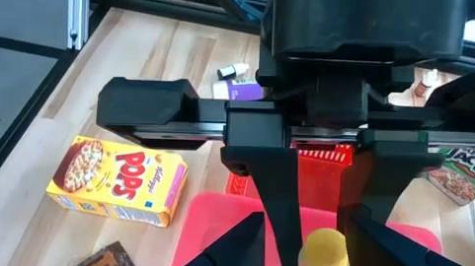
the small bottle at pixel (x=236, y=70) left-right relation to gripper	left
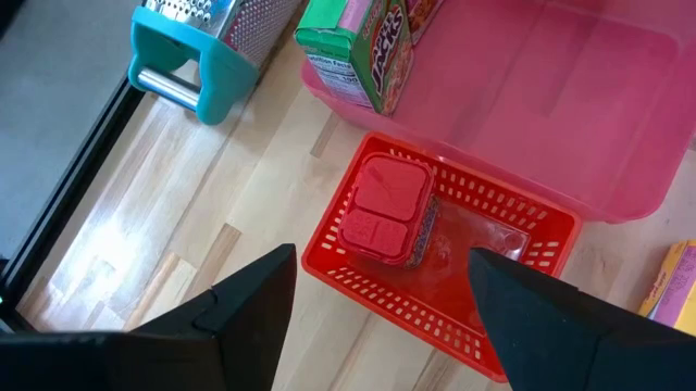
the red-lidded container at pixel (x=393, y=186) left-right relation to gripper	right
